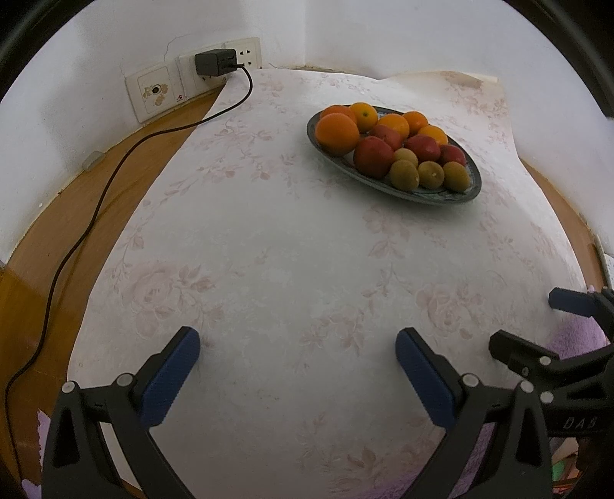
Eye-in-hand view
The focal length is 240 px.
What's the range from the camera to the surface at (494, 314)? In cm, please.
11.6

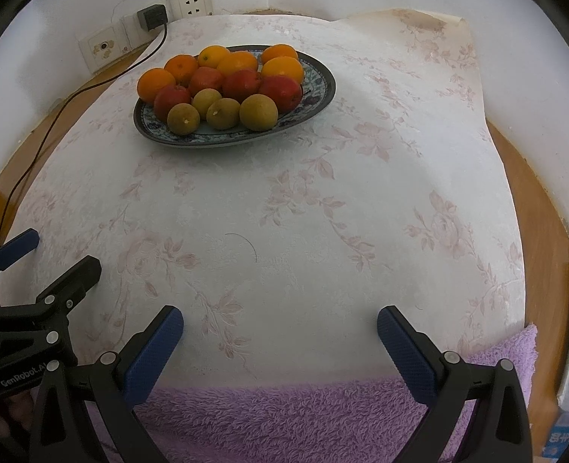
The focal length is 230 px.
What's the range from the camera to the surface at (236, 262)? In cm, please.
12.2

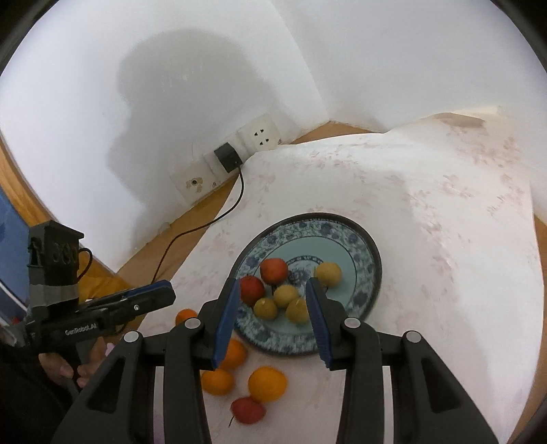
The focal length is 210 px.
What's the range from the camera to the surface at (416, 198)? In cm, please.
22.7

